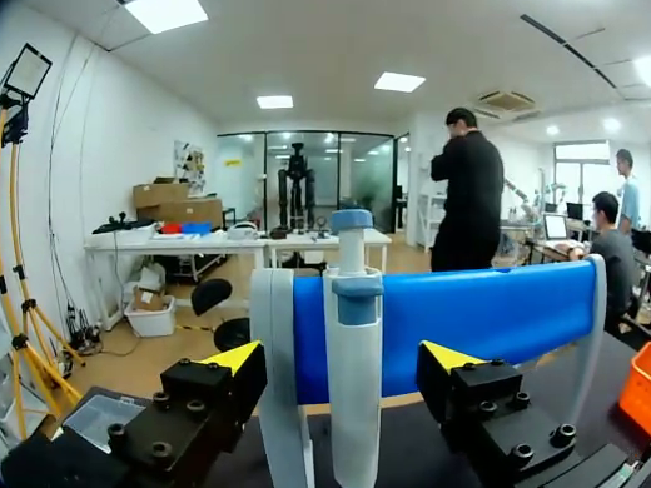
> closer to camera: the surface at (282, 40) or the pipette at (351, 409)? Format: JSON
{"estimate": "pipette at (351, 409)"}
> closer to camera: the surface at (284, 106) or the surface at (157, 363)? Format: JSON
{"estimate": "surface at (157, 363)"}
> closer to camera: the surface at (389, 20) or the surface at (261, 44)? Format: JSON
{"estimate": "surface at (389, 20)"}
